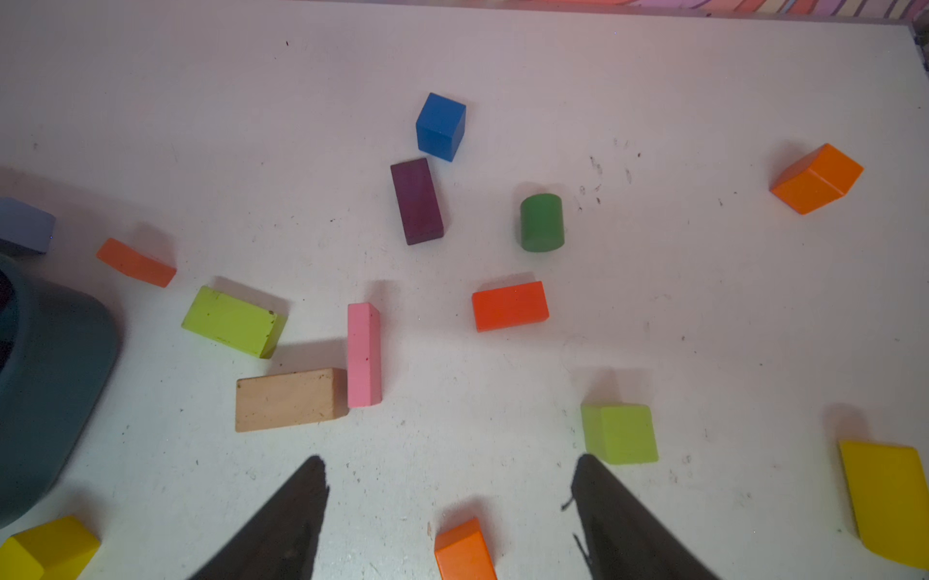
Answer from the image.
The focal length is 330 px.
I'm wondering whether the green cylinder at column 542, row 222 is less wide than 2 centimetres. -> Nope.
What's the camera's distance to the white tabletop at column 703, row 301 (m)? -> 0.243 metres.
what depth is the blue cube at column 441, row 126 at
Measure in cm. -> 24.6 centimetres.
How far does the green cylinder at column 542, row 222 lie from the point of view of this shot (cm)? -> 23.0 centimetres.
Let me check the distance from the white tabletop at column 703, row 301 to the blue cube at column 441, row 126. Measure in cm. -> 23.2 centimetres.
